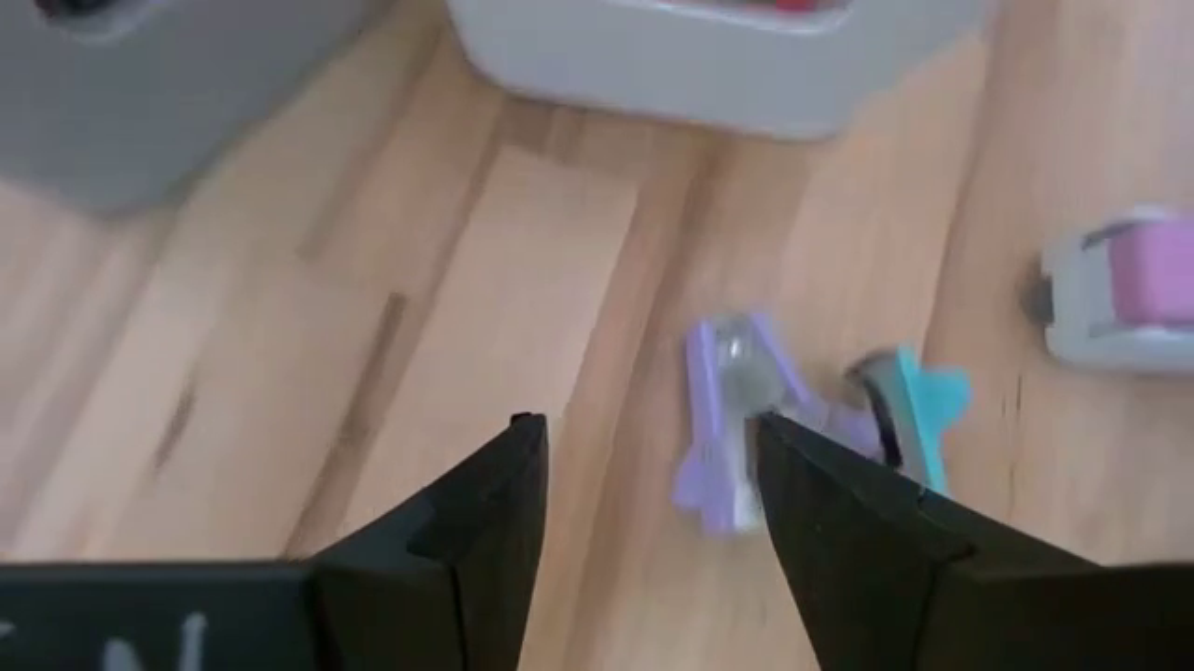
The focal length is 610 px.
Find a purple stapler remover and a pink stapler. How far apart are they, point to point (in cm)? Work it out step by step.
Purple stapler remover: pixel (743, 375), depth ≈ 15.7 cm
Pink stapler: pixel (1109, 299), depth ≈ 15.2 cm
Difference across the image ≈ 9.4 cm
Depth difference = 15.7 − 15.2 = 0.5 cm
Straight-line distance = √(difference across the image² + depth difference²) = √(9.4² + 0.5²) = 9.4 cm
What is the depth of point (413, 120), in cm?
16.9
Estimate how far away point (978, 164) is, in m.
0.188
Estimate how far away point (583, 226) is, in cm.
16.9
